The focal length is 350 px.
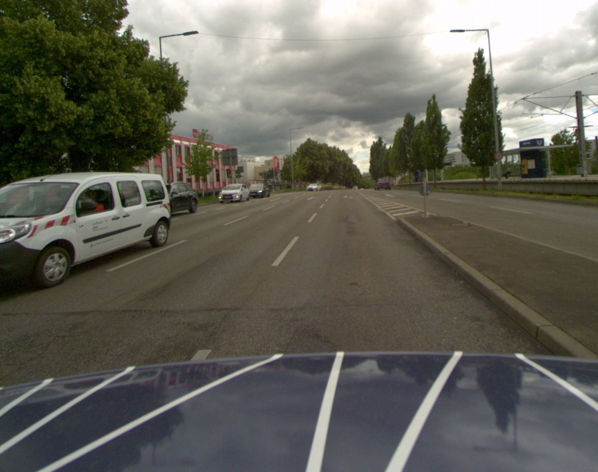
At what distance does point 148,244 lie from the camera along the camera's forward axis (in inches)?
339

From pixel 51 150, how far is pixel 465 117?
80.0 feet

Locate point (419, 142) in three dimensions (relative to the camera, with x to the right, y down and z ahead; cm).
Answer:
(1427, -1089, 3860)

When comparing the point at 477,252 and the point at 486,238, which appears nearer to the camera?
the point at 477,252

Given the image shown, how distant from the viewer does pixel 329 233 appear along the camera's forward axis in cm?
1032

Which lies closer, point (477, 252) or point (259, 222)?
point (477, 252)

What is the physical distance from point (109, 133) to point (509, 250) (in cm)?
1493

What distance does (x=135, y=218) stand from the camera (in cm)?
795

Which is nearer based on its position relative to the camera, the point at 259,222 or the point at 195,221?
the point at 259,222

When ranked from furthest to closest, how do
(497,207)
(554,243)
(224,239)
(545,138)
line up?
(545,138), (497,207), (224,239), (554,243)

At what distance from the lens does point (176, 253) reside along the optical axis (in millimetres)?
8871

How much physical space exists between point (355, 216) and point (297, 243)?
557cm

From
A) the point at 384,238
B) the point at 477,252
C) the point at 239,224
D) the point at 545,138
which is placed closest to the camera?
the point at 477,252

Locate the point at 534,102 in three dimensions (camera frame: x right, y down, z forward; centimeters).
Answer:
(1727, -954, 2240)

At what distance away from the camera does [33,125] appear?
1265 centimetres

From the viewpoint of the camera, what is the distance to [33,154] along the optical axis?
14161 millimetres

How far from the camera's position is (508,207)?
14591mm

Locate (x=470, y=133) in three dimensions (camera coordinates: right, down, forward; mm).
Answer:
(12702, -7399, 23490)

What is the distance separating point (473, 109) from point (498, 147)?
405 centimetres

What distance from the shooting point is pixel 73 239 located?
6.35 metres

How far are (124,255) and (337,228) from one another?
5.82 m

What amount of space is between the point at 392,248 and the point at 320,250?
5.37ft

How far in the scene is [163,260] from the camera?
818cm
